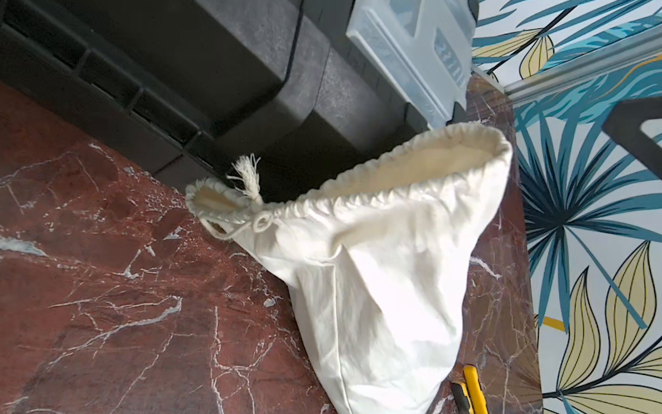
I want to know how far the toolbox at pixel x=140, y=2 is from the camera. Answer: It's roughly 0.133 metres from the lens.
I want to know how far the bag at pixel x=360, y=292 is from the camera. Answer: It's roughly 0.232 metres from the lens.
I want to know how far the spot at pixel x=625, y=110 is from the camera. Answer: It's roughly 0.216 metres from the lens.
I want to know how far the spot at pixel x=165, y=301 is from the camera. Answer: It's roughly 0.262 metres from the lens.
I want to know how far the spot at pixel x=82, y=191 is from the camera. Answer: It's roughly 0.232 metres from the lens.
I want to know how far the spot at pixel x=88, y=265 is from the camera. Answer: It's roughly 0.228 metres from the lens.
